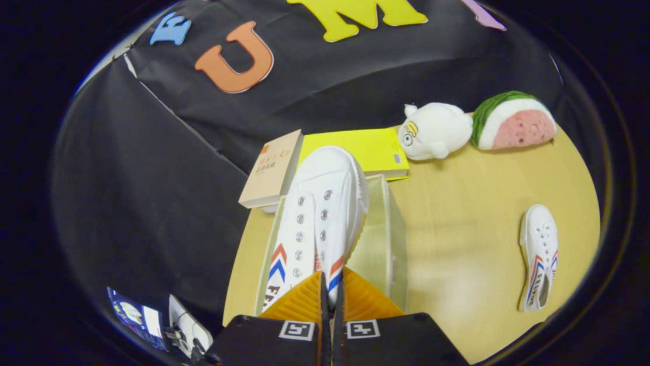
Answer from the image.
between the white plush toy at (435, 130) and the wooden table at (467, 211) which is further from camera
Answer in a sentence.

Of the white plush toy at (435, 130) and the wooden table at (467, 211), the camera is farther from the white plush toy.

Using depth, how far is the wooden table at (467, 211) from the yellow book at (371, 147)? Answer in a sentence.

Taking depth into account, the wooden table at (467, 211) and the yellow book at (371, 147) are 28.3 cm apart.

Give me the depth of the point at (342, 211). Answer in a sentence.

Relative to the camera, the point at (342, 211) sits at a depth of 13.7 cm.

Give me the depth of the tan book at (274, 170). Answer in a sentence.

By my estimate, the tan book at (274, 170) is 47.5 cm from the camera.

